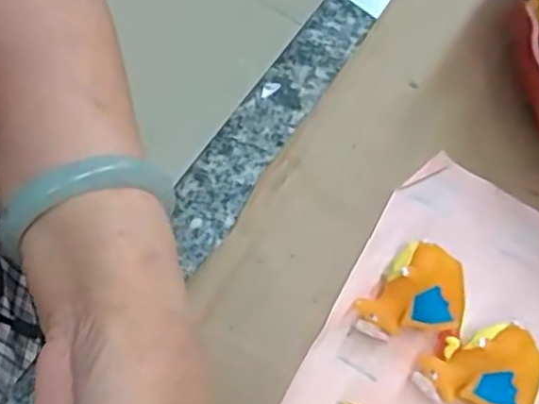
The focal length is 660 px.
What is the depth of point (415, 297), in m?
0.260
